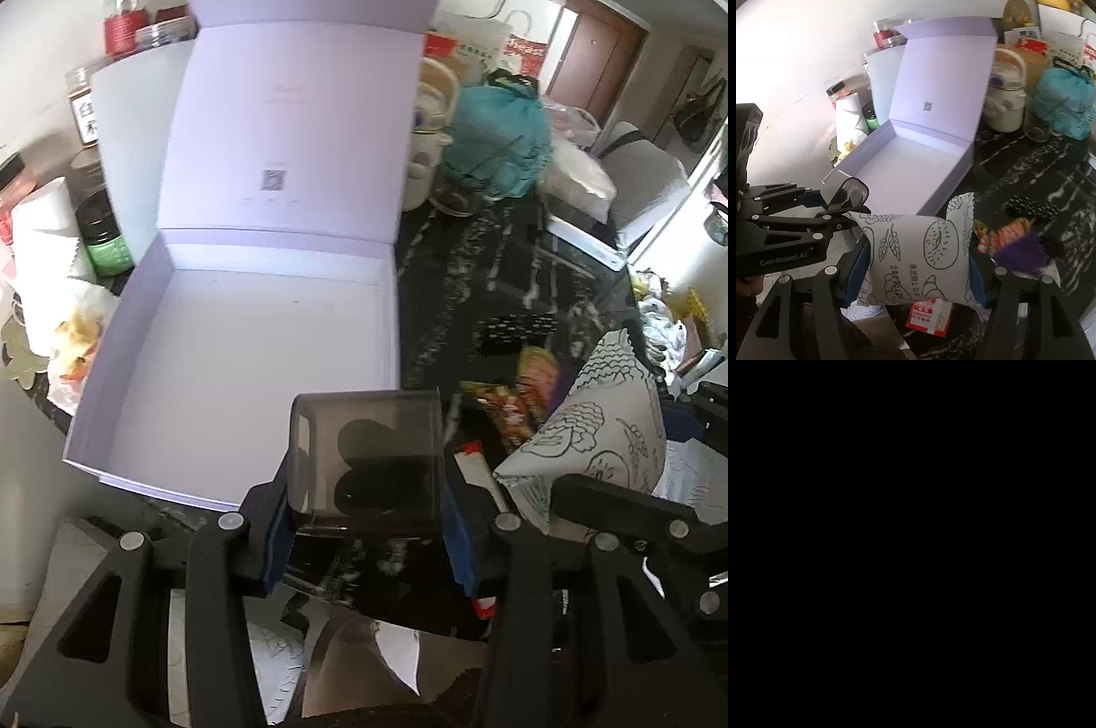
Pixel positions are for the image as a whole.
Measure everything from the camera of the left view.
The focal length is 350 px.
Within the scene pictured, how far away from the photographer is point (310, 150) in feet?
0.830

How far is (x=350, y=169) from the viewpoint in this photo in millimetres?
262

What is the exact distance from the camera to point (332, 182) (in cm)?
26.6

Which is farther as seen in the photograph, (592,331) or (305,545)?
(592,331)

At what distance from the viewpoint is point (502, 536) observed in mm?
71

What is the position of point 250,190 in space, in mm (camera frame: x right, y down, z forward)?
(-100, -152, 263)

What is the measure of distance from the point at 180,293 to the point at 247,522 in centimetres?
29.2

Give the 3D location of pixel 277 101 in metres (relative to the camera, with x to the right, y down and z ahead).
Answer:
(-0.077, -0.231, 0.232)

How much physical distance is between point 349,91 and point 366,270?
0.175 m

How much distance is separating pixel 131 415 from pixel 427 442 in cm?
25.7

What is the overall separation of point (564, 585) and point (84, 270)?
1.362 feet

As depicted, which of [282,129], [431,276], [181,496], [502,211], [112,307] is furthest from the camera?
[502,211]

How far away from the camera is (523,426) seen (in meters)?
0.241

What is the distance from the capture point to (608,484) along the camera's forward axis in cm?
8.5

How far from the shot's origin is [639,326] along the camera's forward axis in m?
0.398

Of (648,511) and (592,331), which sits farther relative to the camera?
(592,331)

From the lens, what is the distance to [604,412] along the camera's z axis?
97 millimetres
